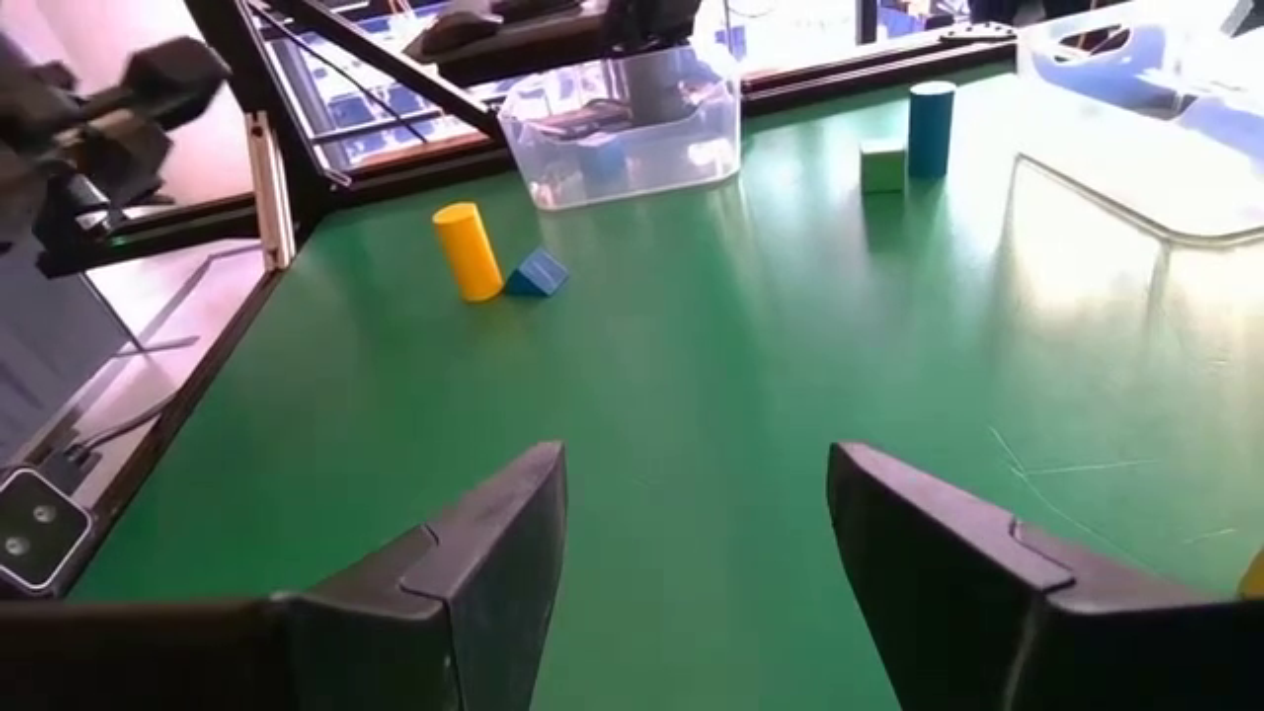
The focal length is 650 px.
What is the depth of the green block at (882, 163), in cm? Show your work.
Real size ≈ 3.5 cm
Edges: (882, 141), (882, 190)
Size in pixels = 190 - 141 = 49 px
Depth = focal length · real size / size in pixels = 650 · 3.5 / 49 = 46.4 cm
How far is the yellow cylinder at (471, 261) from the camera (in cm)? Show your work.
Real size ≈ 6.6 cm
Edges: (452, 206), (485, 299)
Size in pixels = √((485 - 452)² + (299 - 206)²) = 99 px
Depth = focal length · real size / size in pixels = 650 · 6.6 / 99 = 43.3 cm
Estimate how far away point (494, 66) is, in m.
0.961
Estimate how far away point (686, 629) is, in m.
0.231
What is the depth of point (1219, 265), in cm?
34.5
